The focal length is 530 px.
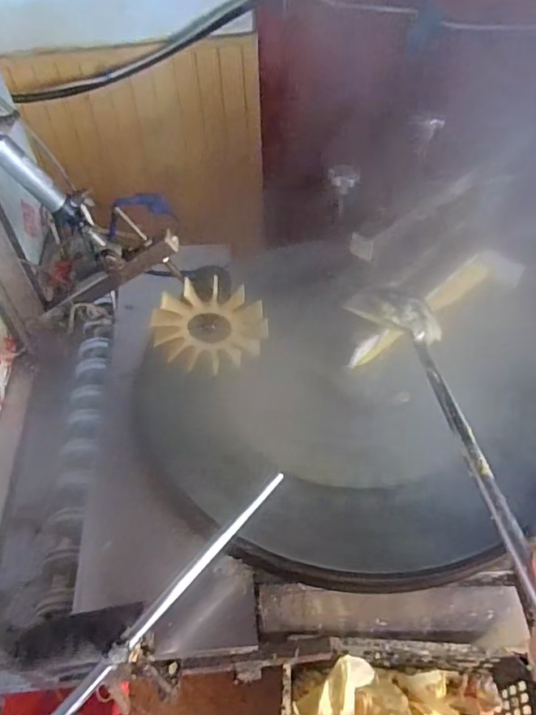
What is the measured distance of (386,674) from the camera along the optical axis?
107.6 centimetres

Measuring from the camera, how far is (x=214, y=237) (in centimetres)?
187.8

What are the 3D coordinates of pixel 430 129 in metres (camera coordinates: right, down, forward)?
(0.272, -0.377, 0.958)

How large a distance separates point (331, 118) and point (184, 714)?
5.449ft

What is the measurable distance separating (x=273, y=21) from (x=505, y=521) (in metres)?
1.518

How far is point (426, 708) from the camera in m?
1.030

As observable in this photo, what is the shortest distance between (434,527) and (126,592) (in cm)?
45.5

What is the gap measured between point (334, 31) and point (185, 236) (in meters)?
0.726

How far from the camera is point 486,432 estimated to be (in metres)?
0.785

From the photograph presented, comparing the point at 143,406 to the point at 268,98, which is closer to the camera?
the point at 143,406

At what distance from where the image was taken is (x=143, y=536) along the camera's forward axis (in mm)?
798

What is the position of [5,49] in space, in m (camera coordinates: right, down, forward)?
(-0.685, -0.786, 1.448)

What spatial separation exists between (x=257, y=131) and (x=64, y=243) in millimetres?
963

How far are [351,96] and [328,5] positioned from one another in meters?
0.234

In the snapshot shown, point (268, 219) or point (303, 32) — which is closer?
point (303, 32)

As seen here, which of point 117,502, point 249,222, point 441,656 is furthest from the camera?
point 249,222

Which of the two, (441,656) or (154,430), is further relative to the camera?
(441,656)

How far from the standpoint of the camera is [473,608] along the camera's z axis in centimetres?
99.2

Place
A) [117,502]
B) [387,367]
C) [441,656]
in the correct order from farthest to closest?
[441,656] → [387,367] → [117,502]

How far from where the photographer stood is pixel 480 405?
0.808m

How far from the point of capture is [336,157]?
69.19 inches

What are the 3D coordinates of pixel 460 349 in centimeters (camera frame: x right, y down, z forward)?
(30.6, -0.7, 87.4)

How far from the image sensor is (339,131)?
1.722m
